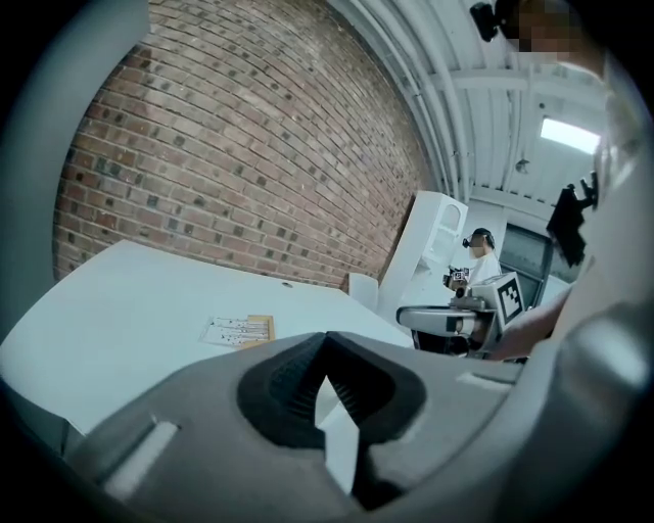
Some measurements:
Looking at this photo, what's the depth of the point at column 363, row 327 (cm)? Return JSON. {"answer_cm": 64.6}
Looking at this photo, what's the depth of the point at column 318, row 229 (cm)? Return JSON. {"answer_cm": 86.6}
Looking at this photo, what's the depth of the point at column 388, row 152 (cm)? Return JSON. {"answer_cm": 101.9}
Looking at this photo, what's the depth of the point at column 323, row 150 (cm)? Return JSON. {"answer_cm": 71.2}
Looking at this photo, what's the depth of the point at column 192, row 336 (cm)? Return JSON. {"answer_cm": 22.8}
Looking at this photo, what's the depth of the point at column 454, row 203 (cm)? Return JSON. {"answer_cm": 118.3}
